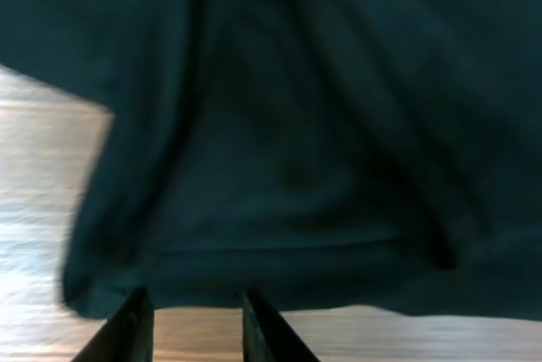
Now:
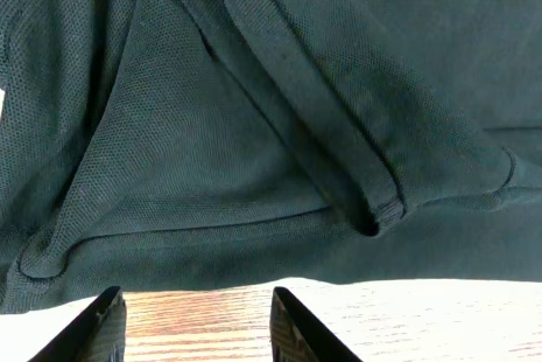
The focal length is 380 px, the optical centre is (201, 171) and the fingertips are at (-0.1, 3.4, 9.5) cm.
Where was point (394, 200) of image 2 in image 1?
[475, 233]
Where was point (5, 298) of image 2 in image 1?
[88, 304]
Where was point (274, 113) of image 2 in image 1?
[351, 142]
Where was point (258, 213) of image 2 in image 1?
[330, 237]
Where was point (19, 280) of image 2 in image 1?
[99, 289]
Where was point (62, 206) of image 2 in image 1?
[146, 222]
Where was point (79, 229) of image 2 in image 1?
[158, 243]
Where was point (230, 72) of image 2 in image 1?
[311, 101]
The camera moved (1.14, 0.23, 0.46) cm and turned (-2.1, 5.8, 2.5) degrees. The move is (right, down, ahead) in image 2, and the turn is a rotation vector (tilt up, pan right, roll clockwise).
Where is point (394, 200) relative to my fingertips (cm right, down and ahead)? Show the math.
In image 1: (475, 233)
Lens distortion: small, but the parallax is too slight for a reliable depth
Depth ≈ 15.2 cm
Right of the camera = (x - centre x) * depth / focal length = (394 - 201) * 15.2 / 380 = 7.7 cm
Down from the camera = (y - centre y) * depth / focal length = (200 - 171) * 15.2 / 380 = 1.2 cm
From the fingertips = (right, down, depth) - fingertips = (7.7, 1.2, 15.2) - (-0.1, 3.4, 9.5) = (7.8, -2.2, 5.7) cm
If I closed now, would that point be between the fingertips? no
